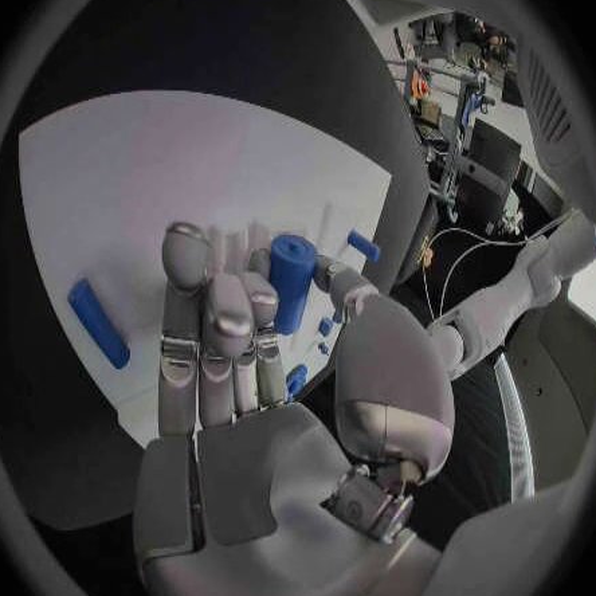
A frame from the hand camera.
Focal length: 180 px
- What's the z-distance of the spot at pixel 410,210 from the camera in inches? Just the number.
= 16.8
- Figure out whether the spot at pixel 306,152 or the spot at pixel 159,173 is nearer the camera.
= spot at pixel 159,173
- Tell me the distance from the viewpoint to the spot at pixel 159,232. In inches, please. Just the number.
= 3.3
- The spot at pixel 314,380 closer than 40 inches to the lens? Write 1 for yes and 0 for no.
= 1
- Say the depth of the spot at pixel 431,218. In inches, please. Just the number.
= 45.2
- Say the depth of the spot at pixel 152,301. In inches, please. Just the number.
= 3.8
